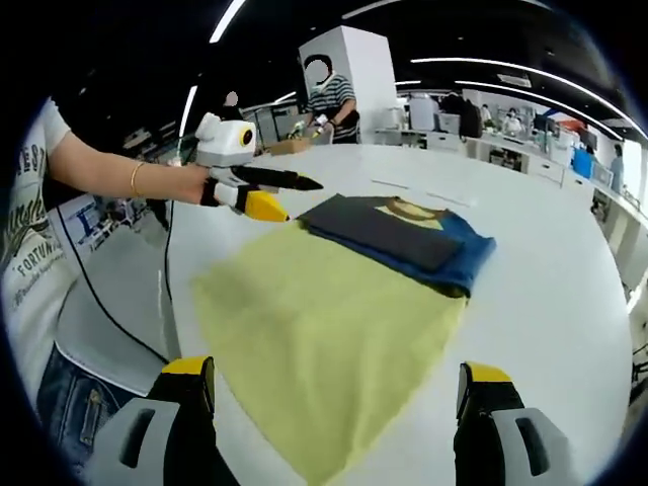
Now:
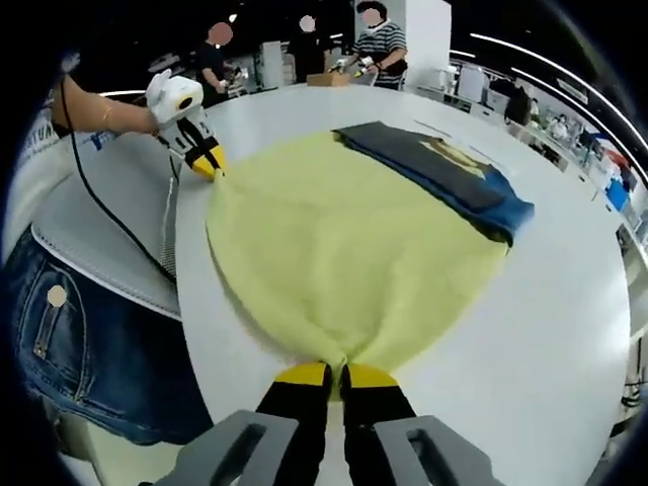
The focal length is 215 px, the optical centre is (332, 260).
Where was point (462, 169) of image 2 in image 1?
[418, 227]
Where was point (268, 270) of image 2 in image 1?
[261, 370]
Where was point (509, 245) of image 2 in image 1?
[468, 297]
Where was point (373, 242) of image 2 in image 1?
[339, 334]
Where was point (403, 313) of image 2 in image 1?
[368, 389]
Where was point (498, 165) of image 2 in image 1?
[456, 204]
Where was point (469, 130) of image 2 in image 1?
[425, 171]
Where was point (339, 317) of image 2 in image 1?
[319, 400]
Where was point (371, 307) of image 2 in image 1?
[342, 389]
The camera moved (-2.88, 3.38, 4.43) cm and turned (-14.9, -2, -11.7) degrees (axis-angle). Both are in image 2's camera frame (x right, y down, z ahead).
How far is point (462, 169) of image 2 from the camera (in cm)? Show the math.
In image 1: (418, 227)
Lens distortion: too large to triangulate
Estimated depth ≈ 26.5 cm
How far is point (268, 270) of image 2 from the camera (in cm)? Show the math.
In image 1: (261, 370)
Lens distortion: too large to triangulate
Estimated depth ≈ 16.1 cm
